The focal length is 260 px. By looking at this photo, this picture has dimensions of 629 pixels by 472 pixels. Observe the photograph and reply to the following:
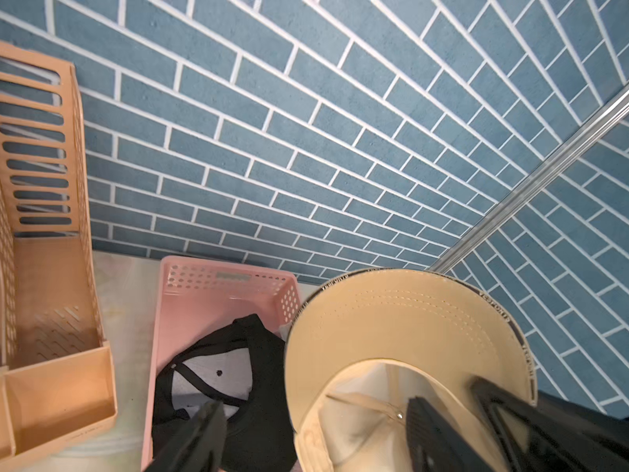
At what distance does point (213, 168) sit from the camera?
1.445 ft

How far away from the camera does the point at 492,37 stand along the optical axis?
418mm

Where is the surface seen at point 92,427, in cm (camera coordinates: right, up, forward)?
(-25.0, -20.1, 28.4)

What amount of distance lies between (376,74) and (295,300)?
1.304 ft

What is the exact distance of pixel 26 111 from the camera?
324 mm

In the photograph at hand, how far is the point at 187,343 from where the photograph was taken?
43.5 cm

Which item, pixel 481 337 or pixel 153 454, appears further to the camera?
pixel 153 454

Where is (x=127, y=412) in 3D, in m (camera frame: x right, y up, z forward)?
(-0.249, -0.221, 0.339)

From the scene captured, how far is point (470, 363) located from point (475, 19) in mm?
449

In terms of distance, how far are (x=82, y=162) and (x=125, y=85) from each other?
0.340 feet

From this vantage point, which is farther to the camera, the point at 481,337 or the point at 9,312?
the point at 9,312

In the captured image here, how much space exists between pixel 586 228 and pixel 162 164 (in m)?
0.82

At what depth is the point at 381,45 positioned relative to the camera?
389mm

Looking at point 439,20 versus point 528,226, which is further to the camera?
point 528,226

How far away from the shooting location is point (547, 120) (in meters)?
0.55

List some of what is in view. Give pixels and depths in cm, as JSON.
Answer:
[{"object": "black cap", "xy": [232, 368], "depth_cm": 42.0}, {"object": "pink basket", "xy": [224, 282], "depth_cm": 50.8}]

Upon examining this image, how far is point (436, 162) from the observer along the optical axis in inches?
21.75

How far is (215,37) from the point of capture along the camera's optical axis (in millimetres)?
333
